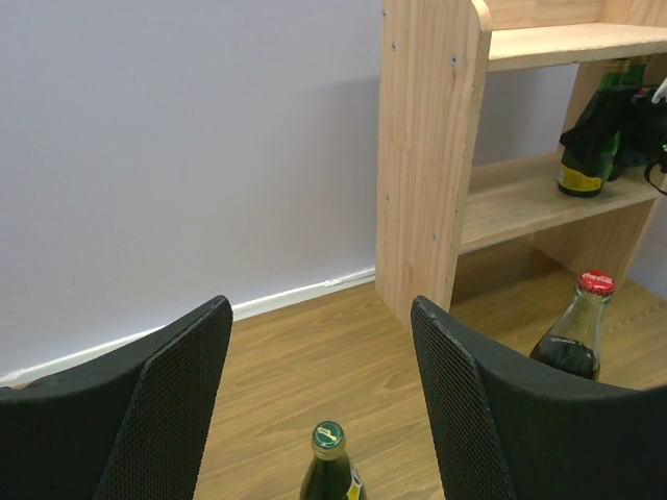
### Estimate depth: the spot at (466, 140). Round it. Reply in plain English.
From where the picture was taken, the spot at (466, 140) is about 43 centimetres away.

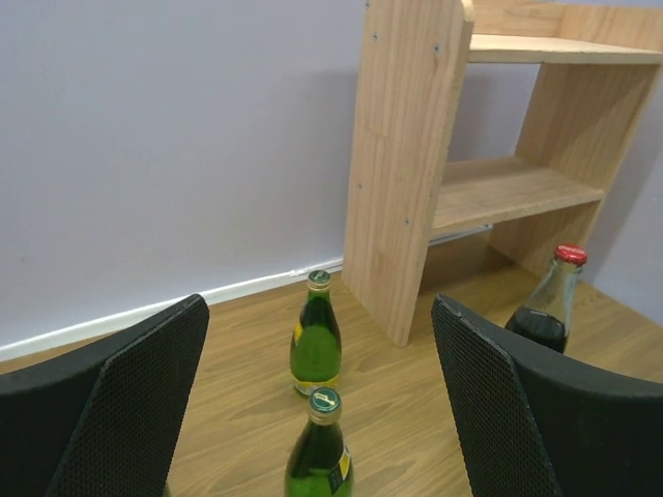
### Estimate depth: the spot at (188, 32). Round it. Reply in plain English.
From where the picture was taken, the spot at (188, 32) is about 52 centimetres away.

